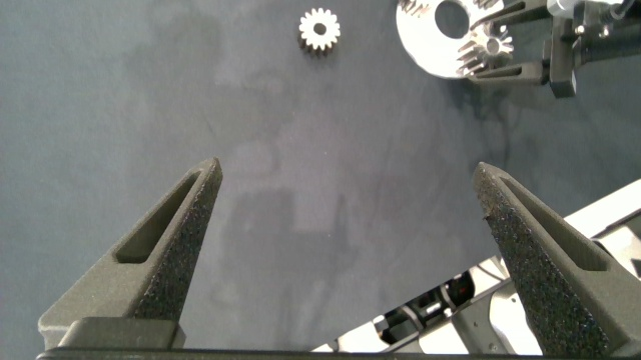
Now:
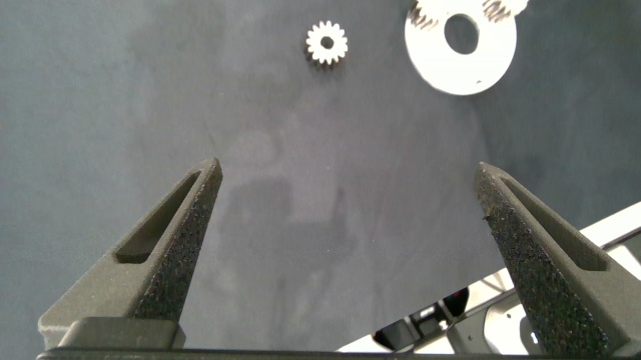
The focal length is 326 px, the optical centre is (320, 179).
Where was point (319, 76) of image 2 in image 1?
[314, 63]
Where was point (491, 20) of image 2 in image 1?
[480, 4]
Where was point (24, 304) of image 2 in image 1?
[28, 295]
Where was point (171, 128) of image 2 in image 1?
[170, 117]
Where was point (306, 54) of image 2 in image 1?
[300, 41]
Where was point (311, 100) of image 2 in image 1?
[307, 87]
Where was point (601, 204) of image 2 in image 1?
[599, 183]
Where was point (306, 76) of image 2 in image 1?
[301, 63]
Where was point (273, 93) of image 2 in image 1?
[269, 81]
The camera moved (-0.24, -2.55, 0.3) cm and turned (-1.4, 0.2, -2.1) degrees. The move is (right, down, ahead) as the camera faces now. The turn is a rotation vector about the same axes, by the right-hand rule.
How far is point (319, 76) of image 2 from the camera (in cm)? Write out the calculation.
Same point in image 1: (314, 63)
Lens distortion: small
With the camera's turn undone = (314, 63) rotated by (1.4, -0.2, 2.1) degrees = (317, 54)
Disparity in y = 54 - 76 = -22 px
Pixels from centre = 54 - 179 = -125 px
Depth = (focal length × move down - pixels from centre × move ahead) / disparity = (326 × (-2.55) - (-125) × 0.3) / (-22) = (-831.3 - (-37.5)) / (-22) = -793.8 / (-22) = 36.1 cm
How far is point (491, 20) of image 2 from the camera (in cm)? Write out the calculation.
Same point in image 1: (480, 4)
Lens distortion: small
With the camera's turn undone = (480, 4) rotated by (1.4, -0.2, 2.1) degrees = (487, 0)
Disparity in y = 0 - 20 = -20 px
Pixels from centre = 0 - 179 = -179 px
Depth = (focal length × move down - pixels from centre × move ahead) / disparity = (326 × (-2.55) - (-179) × 0.3) / (-20) = (-831.3 - (-53.7)) / (-20) = -777.6 / (-20) = 38.9 cm
